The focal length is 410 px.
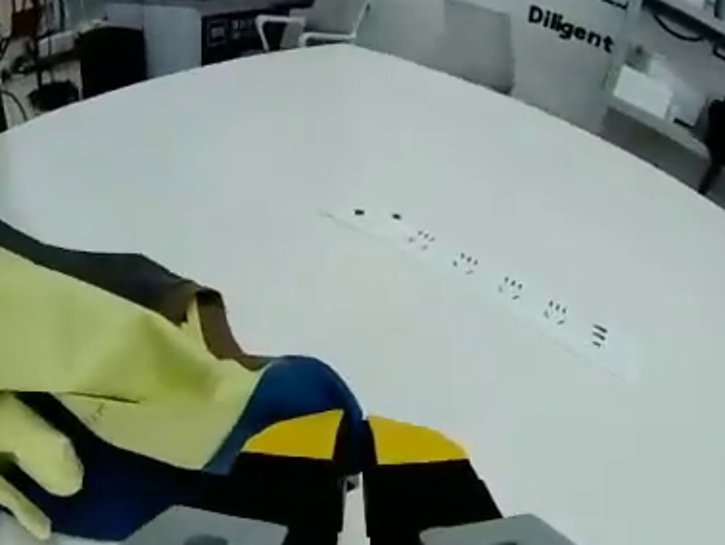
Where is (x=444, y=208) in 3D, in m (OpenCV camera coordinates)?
(0.080, -0.061, 0.384)

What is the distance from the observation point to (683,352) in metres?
0.28

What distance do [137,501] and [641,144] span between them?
2233mm

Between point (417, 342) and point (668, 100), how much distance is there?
5.945 feet

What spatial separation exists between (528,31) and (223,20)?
67.55 inches

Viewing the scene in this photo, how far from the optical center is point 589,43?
175.5cm

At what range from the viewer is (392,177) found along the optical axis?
1.345 ft

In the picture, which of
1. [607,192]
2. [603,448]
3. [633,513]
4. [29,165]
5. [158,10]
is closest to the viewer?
[633,513]

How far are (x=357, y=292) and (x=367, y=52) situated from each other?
0.78 m

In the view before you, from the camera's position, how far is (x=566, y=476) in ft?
0.64

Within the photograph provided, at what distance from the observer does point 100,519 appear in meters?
0.13

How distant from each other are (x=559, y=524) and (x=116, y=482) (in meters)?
0.22

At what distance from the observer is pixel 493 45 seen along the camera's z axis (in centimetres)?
160.5

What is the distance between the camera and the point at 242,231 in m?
0.31

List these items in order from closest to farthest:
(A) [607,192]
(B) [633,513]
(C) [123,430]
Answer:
(C) [123,430] → (B) [633,513] → (A) [607,192]

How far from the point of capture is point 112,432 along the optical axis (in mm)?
141

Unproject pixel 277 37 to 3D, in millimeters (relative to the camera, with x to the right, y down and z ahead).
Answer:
(-462, -1274, 1900)

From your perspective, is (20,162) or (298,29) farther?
(298,29)

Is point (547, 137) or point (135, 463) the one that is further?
point (547, 137)

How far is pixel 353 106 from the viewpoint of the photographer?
1.822 feet

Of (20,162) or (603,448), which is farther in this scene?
(20,162)

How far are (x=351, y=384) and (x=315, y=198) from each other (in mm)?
190

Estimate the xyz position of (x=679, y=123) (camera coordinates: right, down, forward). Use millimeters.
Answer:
(1605, -686, 1459)
